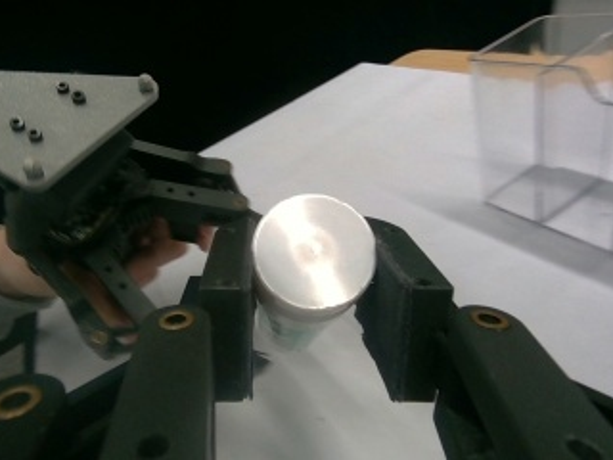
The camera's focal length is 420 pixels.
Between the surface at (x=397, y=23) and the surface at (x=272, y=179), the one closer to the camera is the surface at (x=272, y=179).
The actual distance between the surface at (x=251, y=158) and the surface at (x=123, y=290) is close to 12.5 inches.
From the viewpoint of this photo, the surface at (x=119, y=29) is 31.0 inches away.
